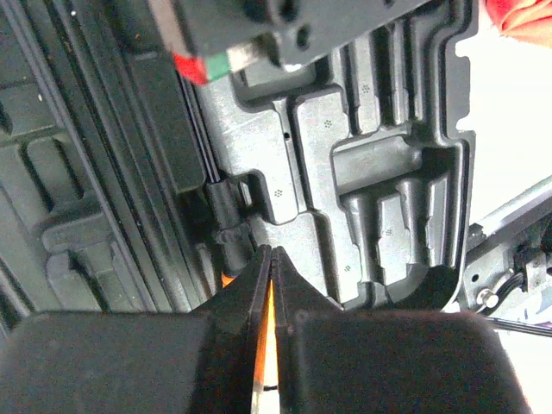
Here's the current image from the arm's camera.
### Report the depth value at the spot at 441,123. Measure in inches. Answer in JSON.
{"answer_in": 6.1}

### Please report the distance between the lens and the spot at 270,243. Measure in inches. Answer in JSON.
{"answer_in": 6.2}

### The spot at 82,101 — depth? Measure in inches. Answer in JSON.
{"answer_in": 4.4}

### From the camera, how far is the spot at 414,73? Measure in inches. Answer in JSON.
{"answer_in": 5.8}

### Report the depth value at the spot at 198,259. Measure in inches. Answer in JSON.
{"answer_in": 5.8}

